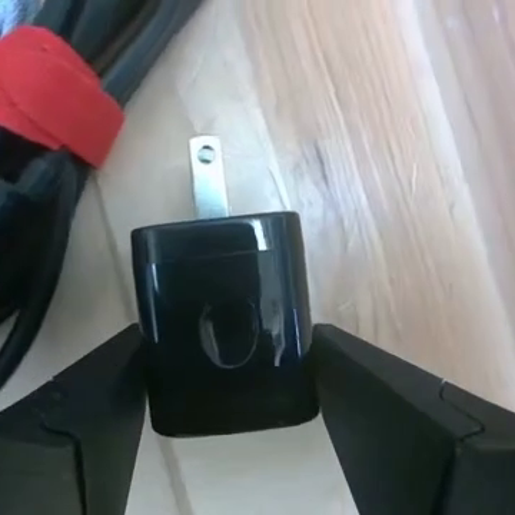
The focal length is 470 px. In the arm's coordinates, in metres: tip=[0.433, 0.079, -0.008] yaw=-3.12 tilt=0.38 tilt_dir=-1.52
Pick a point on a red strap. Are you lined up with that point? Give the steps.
Red strap: pixel (47, 95)
Spot straight below the gripper: (234, 339)
Offset right in the image ≈ -0.037 m
Offset up in the image ≈ 0.050 m
Image right, in the arm's axes = (cos(yaw), sin(yaw)) = (cos(-3.12), sin(-3.12)) = (-1.000, -0.022)
Image up, in the arm's axes = (-sin(yaw), cos(yaw)) = (0.022, -1.000)
Move = offset right * image right + offset up * image up = -0.037 * (-1.000, -0.022) + 0.050 * (0.022, -1.000) = (0.038, -0.049) m
Goal = tip + move = (0.433, 0.079) + (0.038, -0.049) = (0.471, 0.030) m
Length of the move = sqrt(0.038^2 + (-0.049)^2) = 0.062 m
Lined up (within 0.02 m)? 0.062 >= 0.02, so no
